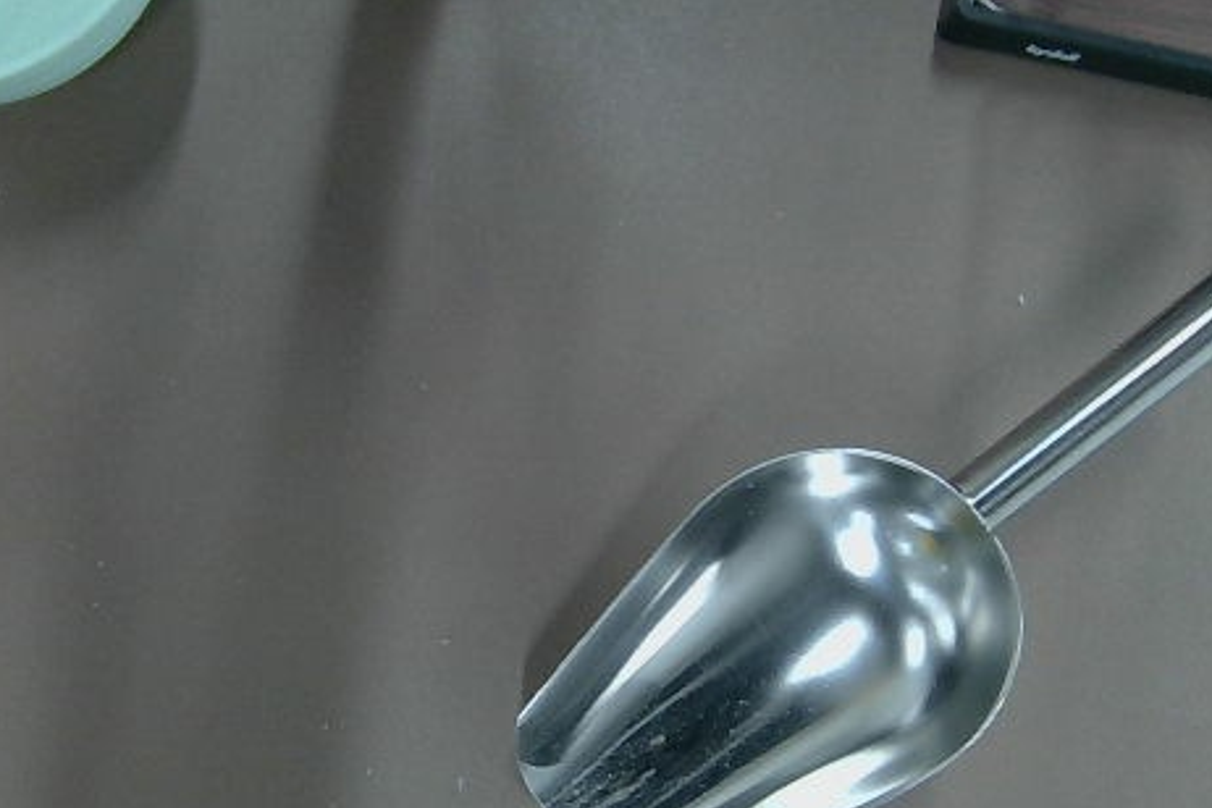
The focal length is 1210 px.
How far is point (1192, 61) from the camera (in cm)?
36.0
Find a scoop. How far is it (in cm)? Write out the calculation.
Location: (777, 672)
Opposite edges: (852, 449), (994, 716)
Apparent size = sqrt((994 - 852)^2 + (716 - 449)^2) = 302 px
Real size: about 8.1 cm
Depth = focal length * real size / apparent size = 1210 * 8.1 / 302 = 32.5 cm
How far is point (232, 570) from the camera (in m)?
0.36
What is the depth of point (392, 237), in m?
0.36
